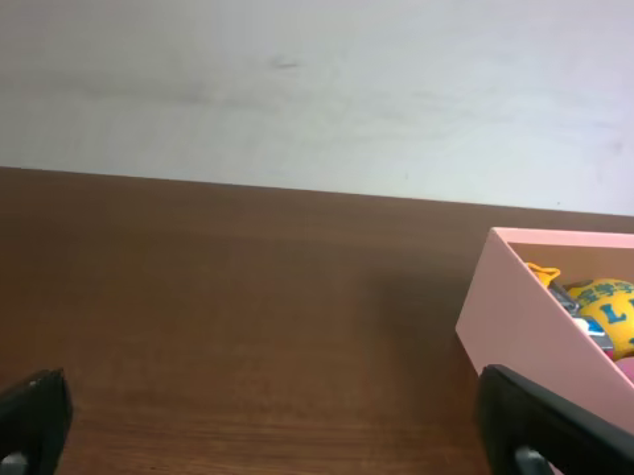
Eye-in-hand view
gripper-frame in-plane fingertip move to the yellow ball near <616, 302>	right 250 millimeters, down 108 millimeters
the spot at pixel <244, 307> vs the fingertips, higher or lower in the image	higher
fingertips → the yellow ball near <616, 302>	332 millimeters
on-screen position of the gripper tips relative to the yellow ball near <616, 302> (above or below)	below
